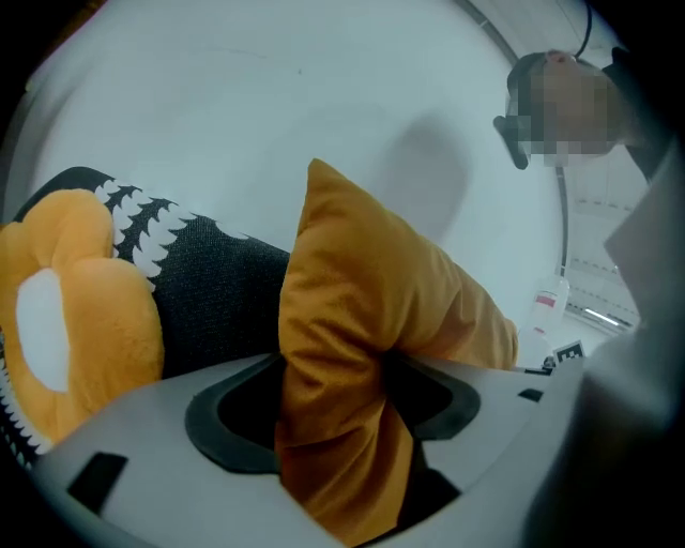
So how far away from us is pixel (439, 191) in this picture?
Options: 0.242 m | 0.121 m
0.242 m

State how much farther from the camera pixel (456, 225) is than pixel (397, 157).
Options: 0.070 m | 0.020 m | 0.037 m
0.070 m

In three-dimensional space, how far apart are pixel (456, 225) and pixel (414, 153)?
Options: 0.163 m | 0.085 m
0.163 m

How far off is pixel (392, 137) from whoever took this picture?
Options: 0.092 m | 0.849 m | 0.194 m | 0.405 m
0.194 m

